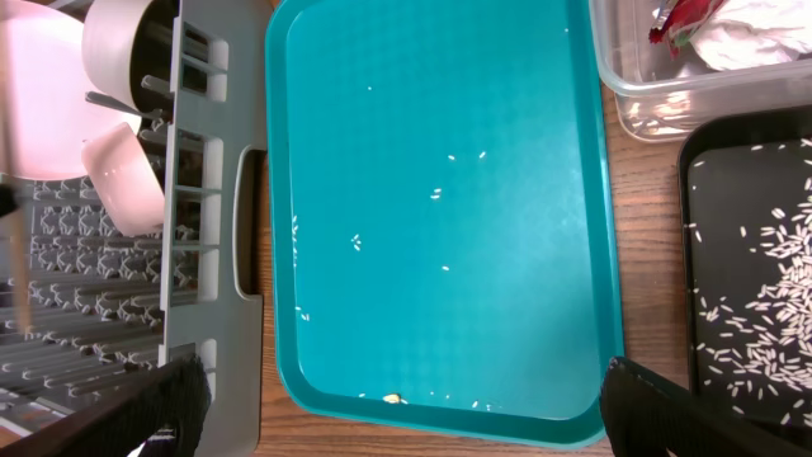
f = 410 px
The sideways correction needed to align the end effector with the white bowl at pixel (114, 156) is 0.272 m left.
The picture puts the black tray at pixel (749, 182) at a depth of 0.250 m.
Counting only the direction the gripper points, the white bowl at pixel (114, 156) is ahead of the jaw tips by 0.301 m.
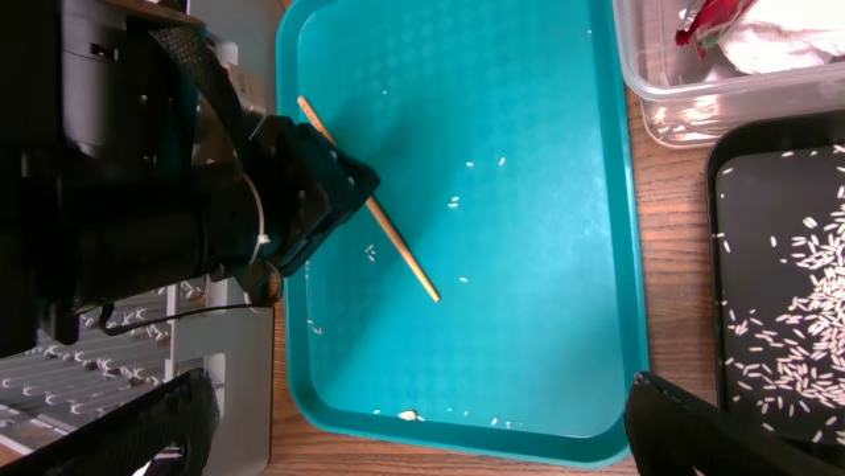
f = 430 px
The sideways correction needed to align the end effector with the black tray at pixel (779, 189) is 0.211 m right.
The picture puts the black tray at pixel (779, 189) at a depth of 0.250 m.
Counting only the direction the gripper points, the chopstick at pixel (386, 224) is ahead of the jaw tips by 0.268 m.
